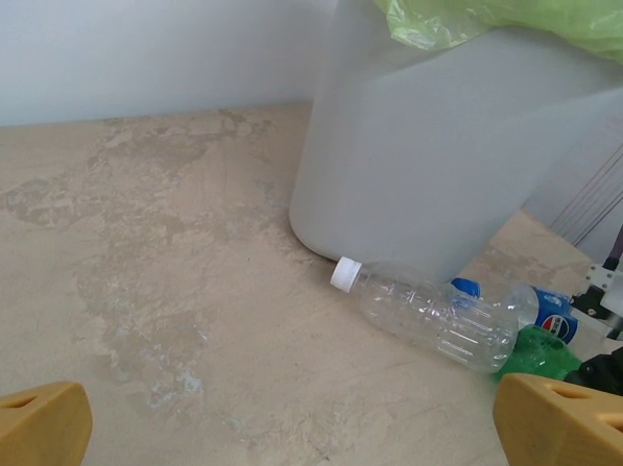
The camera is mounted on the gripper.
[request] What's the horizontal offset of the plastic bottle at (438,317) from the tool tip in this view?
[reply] 134 mm right.
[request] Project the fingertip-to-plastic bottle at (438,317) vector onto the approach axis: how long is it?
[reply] 228 mm.
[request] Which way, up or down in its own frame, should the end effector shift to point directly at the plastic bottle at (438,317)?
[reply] Down.
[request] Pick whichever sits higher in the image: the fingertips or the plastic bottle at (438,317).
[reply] The plastic bottle at (438,317).
